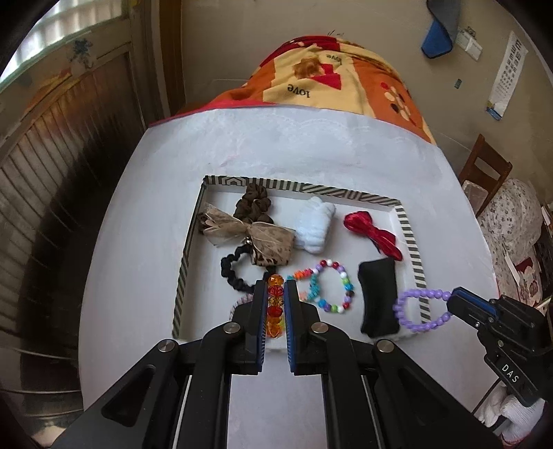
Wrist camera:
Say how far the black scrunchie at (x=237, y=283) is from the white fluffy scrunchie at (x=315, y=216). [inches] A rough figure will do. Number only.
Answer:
5
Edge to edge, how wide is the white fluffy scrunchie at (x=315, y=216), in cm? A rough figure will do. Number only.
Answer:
4
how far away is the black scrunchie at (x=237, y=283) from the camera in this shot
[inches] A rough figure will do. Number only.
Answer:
10
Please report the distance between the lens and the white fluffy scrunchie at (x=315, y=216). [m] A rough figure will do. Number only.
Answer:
0.28
